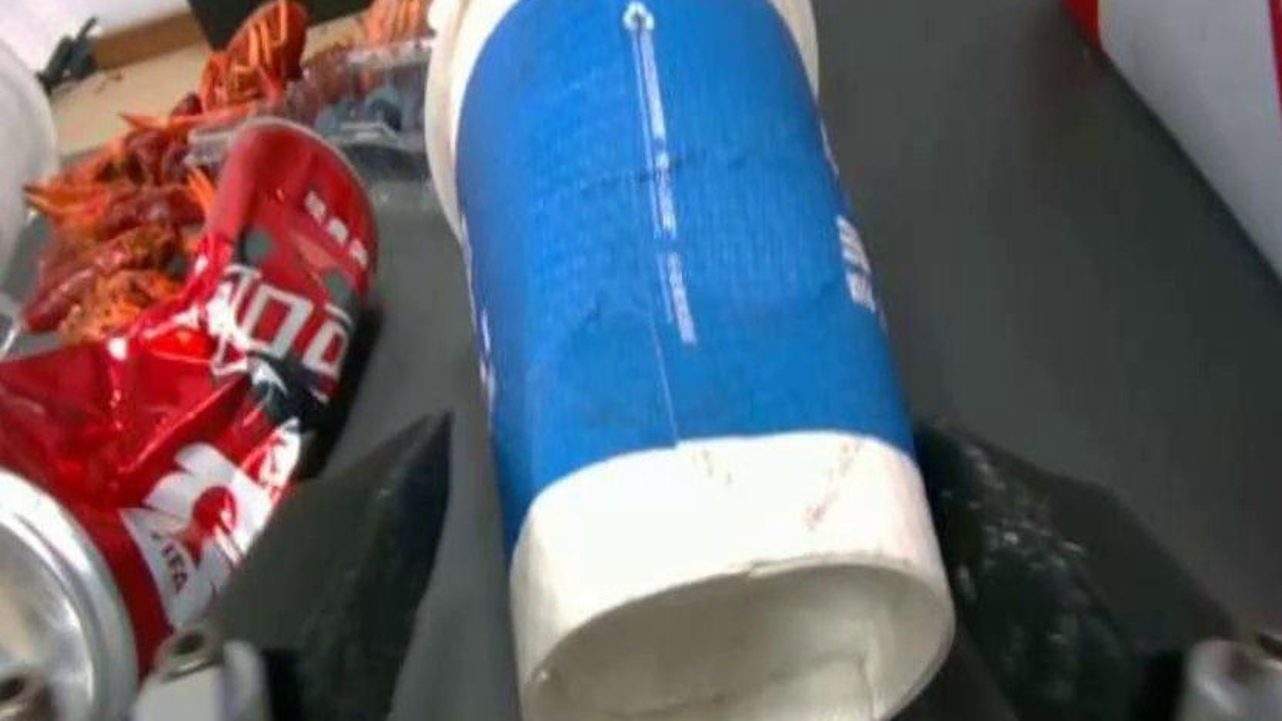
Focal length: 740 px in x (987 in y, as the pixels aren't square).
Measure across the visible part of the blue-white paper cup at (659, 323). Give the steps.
Real size ≈ 6.5 cm
Opposite edges: (481, 366), (870, 274)
Size in the image = √((870 − 481)² + (366 − 274)²) = 400 px
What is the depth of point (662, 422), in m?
0.096
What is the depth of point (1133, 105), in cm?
22.1
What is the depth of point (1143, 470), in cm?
13.9
